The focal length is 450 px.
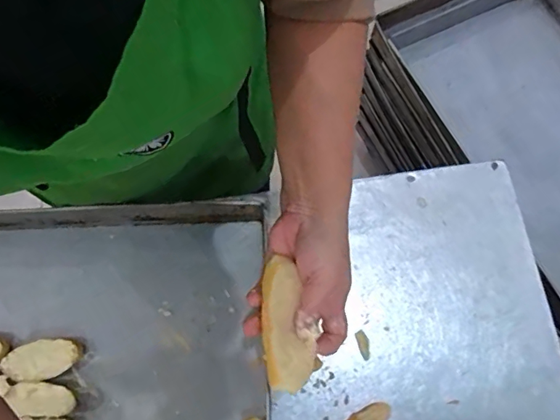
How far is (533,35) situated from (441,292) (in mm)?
647

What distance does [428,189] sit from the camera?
24.15 inches

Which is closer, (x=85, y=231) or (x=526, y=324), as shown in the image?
(x=526, y=324)

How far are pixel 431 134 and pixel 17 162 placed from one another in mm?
739

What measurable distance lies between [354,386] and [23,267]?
17.84 inches

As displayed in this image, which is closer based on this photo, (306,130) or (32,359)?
(306,130)

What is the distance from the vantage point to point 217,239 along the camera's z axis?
60.6 cm

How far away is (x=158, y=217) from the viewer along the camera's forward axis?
592 mm

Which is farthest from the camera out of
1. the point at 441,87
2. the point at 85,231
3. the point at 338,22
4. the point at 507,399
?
the point at 441,87

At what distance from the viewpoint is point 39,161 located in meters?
0.26

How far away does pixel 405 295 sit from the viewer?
22.73 inches

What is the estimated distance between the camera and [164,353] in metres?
0.57

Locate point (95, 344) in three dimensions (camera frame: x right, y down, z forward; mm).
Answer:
(-231, 169, 574)

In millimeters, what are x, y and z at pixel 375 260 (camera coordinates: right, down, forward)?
(127, 67, 591)

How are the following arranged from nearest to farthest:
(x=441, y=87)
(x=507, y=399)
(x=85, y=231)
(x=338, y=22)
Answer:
(x=338, y=22)
(x=507, y=399)
(x=85, y=231)
(x=441, y=87)

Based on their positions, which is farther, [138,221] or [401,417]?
[138,221]

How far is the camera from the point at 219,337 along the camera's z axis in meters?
0.57

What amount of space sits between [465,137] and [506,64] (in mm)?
184

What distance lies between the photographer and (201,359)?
563 millimetres

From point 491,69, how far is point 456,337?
0.58 metres

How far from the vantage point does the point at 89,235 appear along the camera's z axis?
61.8cm

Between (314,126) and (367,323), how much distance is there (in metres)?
0.30

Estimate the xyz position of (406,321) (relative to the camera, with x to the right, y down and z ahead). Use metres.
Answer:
(0.160, 0.141, 0.568)
